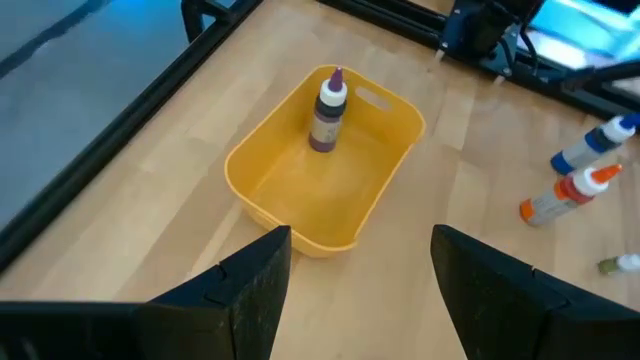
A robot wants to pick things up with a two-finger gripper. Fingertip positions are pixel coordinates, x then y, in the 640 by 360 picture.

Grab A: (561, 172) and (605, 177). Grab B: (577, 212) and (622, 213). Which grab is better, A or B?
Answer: A

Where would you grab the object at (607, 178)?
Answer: [[562, 175], [612, 192]]

